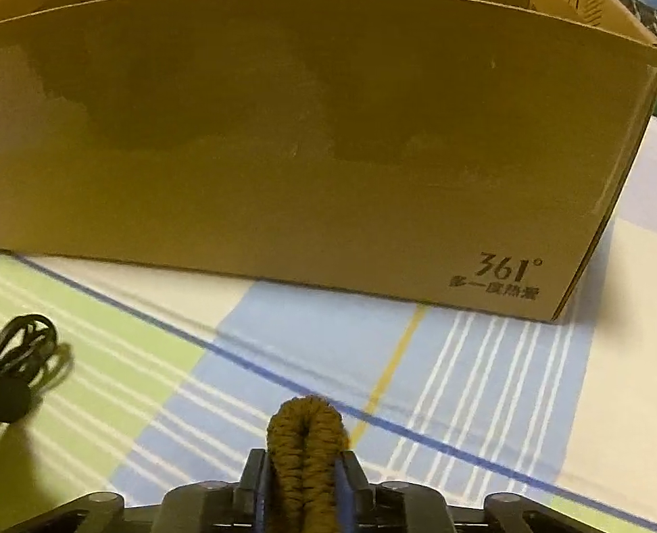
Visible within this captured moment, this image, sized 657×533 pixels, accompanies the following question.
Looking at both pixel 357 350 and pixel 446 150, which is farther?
pixel 357 350

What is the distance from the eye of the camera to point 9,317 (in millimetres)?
206

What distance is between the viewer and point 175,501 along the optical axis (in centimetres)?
8.2

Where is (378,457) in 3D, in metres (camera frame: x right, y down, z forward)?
(0.017, 0.064, 0.164)

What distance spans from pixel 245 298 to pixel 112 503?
0.134 metres

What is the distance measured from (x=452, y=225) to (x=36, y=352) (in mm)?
168

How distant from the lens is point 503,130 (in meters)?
0.142

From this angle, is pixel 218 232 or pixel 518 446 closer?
pixel 518 446

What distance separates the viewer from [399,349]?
19.4cm

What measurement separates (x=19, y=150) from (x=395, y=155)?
0.486 ft

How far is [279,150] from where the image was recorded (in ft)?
0.533

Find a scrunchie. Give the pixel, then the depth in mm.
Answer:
(306, 476), 128 mm

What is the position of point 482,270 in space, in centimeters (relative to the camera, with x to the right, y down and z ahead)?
(5.9, 0.0, 18.7)

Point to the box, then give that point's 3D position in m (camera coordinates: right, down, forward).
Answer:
[275, 145], at (-0.017, -0.040, 0.162)

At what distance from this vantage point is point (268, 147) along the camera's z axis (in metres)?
0.163

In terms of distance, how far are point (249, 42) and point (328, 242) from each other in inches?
3.24

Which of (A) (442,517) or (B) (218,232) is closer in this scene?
(A) (442,517)

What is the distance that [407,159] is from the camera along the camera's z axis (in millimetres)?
157

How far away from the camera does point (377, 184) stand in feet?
0.547
